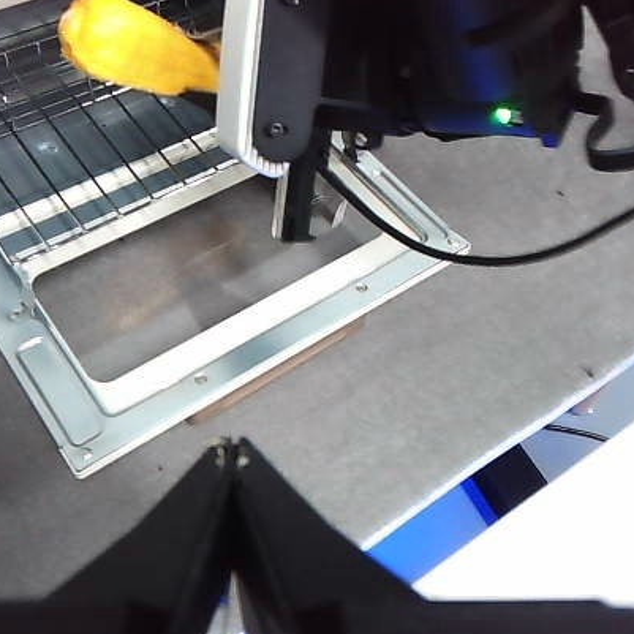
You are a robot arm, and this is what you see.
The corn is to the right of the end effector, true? no
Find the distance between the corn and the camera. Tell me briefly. That's 26.6 cm.
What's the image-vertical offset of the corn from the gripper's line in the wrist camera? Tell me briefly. Moving 7.4 cm up aligns it.
